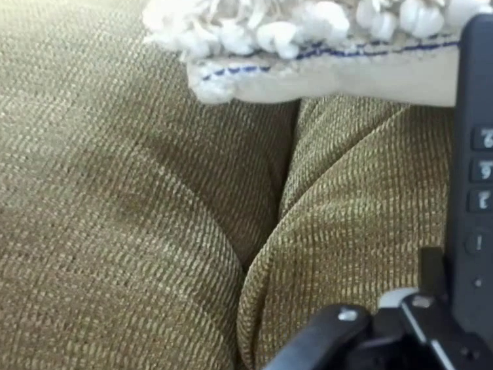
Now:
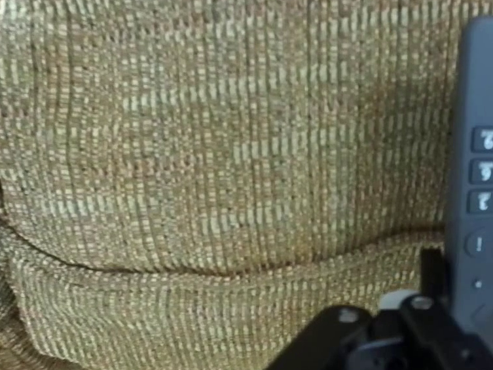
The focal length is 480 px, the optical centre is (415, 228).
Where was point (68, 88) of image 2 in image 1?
[310, 284]
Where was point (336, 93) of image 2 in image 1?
hidden
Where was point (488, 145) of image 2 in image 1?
moved
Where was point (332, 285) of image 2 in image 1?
out of view
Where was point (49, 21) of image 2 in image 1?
[304, 247]
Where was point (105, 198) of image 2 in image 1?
hidden
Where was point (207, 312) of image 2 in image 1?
out of view
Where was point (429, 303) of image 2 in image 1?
on the gripper
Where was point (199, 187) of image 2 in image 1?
hidden
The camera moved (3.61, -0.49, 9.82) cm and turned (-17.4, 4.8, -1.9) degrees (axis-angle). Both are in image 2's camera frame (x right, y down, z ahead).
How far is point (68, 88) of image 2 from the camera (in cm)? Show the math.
Match in image 1: (310, 284)
Lens distortion: small
Corrected for the turn = (310, 284) rotated by (17.4, -4.8, 1.9) degrees = (266, 132)
Disparity in x = 266 - 68 = 198 px
Pixels from centre = 266 - 415 = -149 px
Depth = (focal length · move right - pixels from centre · move ahead) / disparity = (480 · 3.61 - (-149) · 9.82) / 198 = (1732.8 - (-1463.18)) / 198 = 3195.98 / 198 = 16.1 cm
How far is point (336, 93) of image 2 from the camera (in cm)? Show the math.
Match in image 1: hidden, so can't triangulate
Depth ≈ 16.6 cm
